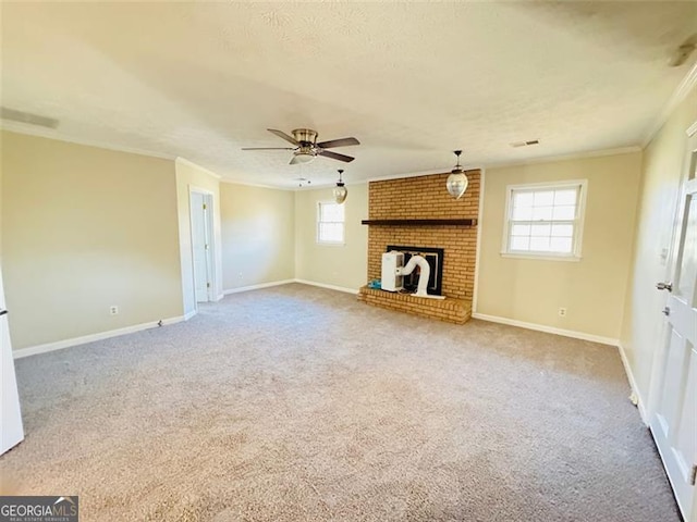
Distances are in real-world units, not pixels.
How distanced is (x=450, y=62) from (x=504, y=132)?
157cm

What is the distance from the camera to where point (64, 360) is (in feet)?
10.3

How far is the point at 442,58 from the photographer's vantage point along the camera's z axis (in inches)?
65.7

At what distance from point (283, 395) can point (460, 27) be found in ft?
9.06

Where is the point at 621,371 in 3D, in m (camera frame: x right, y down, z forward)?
(2.79, 1.13, 3.04)

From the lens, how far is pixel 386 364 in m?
3.17

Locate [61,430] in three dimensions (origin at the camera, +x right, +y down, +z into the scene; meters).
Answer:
(-2.00, 1.18, 2.08)

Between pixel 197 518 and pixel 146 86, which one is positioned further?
pixel 146 86

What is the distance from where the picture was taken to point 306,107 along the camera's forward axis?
2.37 metres

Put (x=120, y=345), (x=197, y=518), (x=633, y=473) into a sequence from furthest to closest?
(x=120, y=345), (x=633, y=473), (x=197, y=518)

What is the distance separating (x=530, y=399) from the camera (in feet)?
8.32

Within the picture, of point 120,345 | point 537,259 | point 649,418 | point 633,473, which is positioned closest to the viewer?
point 633,473

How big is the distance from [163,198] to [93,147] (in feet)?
2.98

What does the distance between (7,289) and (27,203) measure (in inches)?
35.9

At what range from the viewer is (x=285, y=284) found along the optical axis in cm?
738

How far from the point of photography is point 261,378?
2828 mm

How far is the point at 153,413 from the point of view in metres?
2.29

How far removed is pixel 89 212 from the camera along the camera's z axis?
3.55 metres

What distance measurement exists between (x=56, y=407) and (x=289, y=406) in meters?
1.81

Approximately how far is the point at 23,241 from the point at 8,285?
0.47 meters

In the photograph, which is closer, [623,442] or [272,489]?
[272,489]

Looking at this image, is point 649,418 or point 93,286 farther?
point 93,286

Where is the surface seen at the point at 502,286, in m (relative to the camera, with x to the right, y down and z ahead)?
(2.37, 0.39, 4.58)
